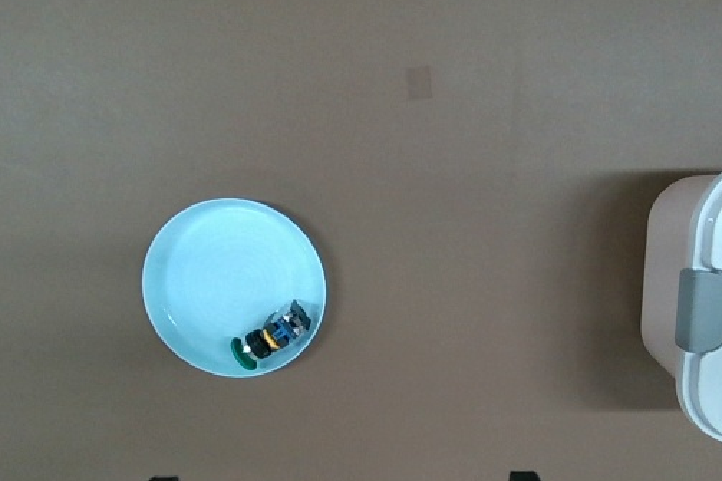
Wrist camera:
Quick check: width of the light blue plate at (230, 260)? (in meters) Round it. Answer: 0.18 meters
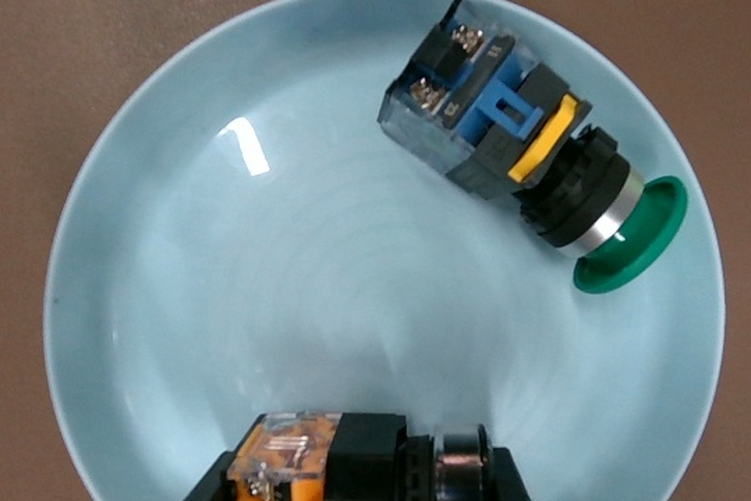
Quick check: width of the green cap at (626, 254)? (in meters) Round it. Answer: 0.01 meters
